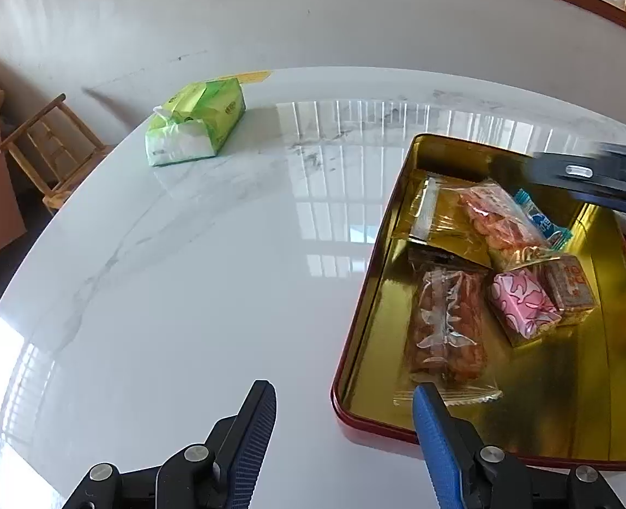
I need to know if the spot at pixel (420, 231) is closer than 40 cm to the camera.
Yes
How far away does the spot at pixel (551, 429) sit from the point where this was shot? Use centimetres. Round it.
14 cm
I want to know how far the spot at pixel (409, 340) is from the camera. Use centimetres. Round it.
18 cm
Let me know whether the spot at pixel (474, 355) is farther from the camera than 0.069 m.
Yes
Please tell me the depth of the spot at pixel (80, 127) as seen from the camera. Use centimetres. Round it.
119 cm
